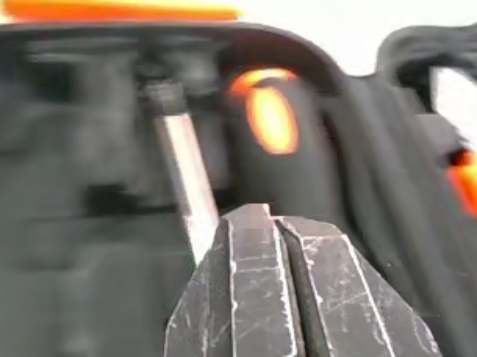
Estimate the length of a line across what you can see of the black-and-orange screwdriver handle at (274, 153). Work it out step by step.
Real size ~ 2.8 cm
Opposite edges: (238, 160), (330, 143)
Size in the image = sqrt((330 - 238)**2 + (160 - 143)**2) = 94 px
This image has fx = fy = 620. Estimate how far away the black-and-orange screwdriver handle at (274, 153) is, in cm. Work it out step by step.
Depth = focal length * real size / size in the image = 620 * 2.8 / 94 = 18.5 cm
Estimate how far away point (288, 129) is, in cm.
18.4
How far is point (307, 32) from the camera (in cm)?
27.3
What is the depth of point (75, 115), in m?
0.204
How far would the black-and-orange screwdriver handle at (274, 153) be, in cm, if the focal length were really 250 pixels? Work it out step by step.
Depth = focal length * real size / size in the image = 250 * 2.8 / 94 = 7.4 cm
